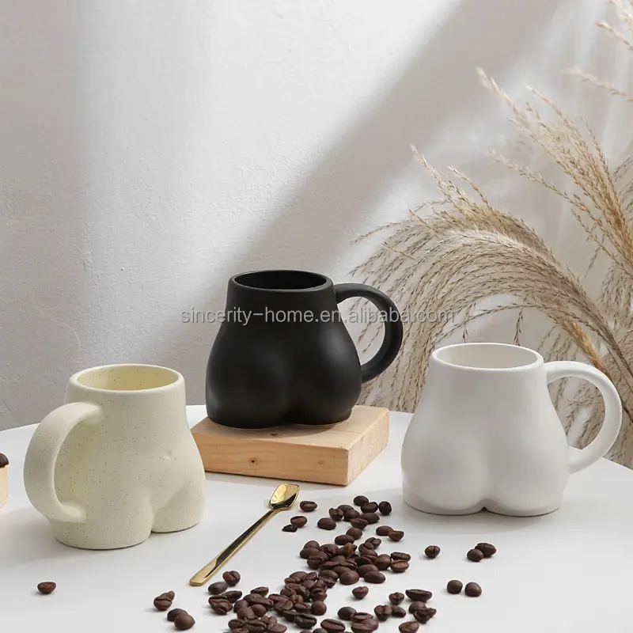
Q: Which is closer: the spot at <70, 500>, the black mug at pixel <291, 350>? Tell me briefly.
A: Should be the spot at <70, 500>.
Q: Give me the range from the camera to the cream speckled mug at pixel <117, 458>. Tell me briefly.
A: 30.6 in from the camera.
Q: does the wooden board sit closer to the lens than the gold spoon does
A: no
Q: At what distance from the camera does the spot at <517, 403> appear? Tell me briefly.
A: The depth is 32.3 in.
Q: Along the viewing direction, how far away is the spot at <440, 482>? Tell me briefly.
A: Roughly 32.2 in.
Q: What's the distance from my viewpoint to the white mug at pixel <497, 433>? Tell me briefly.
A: It's roughly 32.1 in from the lens.
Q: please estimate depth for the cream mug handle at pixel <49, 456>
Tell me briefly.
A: Its depth is about 29.5 in.
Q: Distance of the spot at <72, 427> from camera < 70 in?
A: yes
